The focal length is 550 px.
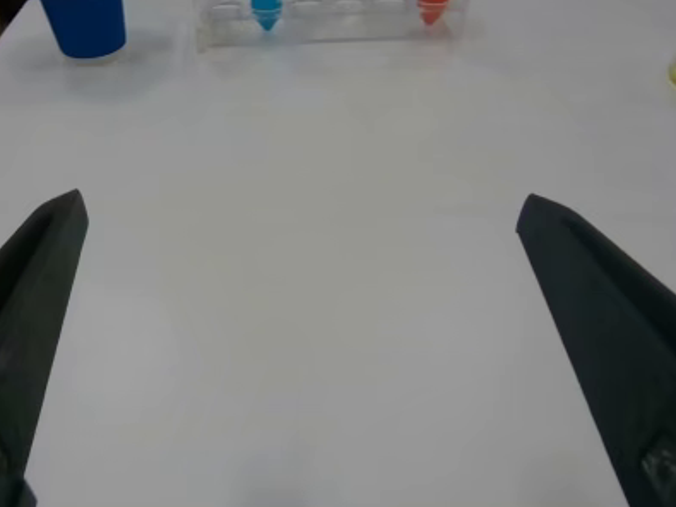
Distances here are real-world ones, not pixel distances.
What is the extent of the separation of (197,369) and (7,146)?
0.237m

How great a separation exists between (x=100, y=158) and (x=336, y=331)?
207 mm

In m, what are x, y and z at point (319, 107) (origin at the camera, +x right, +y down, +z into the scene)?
(-0.015, -0.110, 0.415)

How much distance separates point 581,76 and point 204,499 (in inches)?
16.95

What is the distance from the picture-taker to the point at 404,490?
0.727 ft

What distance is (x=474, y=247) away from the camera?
1.047ft

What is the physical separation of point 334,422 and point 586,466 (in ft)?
0.326

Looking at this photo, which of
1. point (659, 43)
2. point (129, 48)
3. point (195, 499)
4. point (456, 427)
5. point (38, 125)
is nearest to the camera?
point (195, 499)

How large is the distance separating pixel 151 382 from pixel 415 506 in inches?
4.75

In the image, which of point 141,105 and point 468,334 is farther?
point 141,105

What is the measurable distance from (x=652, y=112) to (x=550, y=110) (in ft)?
0.242

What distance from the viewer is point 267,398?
243mm

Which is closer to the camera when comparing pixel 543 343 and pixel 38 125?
pixel 543 343

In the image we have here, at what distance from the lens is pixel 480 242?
12.71 inches

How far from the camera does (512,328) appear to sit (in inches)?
11.10

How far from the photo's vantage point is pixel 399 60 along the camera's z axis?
474 mm

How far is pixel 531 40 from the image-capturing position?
0.516 m

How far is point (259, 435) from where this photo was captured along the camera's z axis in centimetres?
23.0

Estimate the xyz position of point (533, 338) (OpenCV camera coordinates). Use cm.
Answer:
(9.1, 4.0, 27.9)

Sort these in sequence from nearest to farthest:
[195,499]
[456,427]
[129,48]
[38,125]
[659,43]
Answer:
[195,499] → [456,427] → [38,125] → [129,48] → [659,43]

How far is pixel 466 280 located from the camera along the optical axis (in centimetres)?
30.2

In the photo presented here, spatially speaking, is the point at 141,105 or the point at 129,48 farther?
the point at 129,48

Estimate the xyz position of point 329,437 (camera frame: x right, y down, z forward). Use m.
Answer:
(-0.004, 0.076, 0.233)
